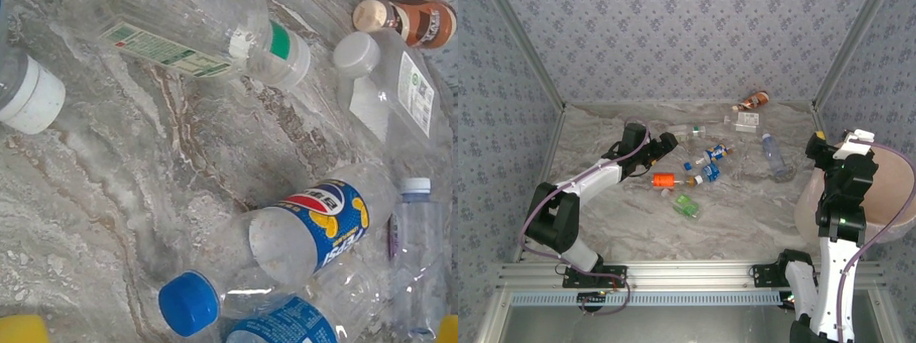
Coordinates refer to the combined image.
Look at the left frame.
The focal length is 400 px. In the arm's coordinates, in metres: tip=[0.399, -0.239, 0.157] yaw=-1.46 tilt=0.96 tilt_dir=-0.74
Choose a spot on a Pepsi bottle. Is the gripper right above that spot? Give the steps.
Pepsi bottle: pixel (316, 229)
Going straight down, the gripper lands at: (29, 288)
Error right in the image ≈ 0.153 m
Error up in the image ≈ 0.029 m
Image right, in the arm's axes = (cos(yaw), sin(yaw)) = (cos(-1.46), sin(-1.46)) = (0.111, -0.994)
Image up, in the arm's axes = (-sin(yaw), cos(yaw)) = (0.994, 0.111)
Move = error right × image right + error up × image up = 0.153 × (0.111, -0.994) + 0.029 × (0.994, 0.111) = (0.046, -0.149) m
New position = tip + move = (0.399, -0.239) + (0.046, -0.149) = (0.445, -0.388) m
Length of the move = √(0.046² + (-0.149)²) = 0.156 m
Lined up (within 0.02 m)? 0.156 ≥ 0.02, so no
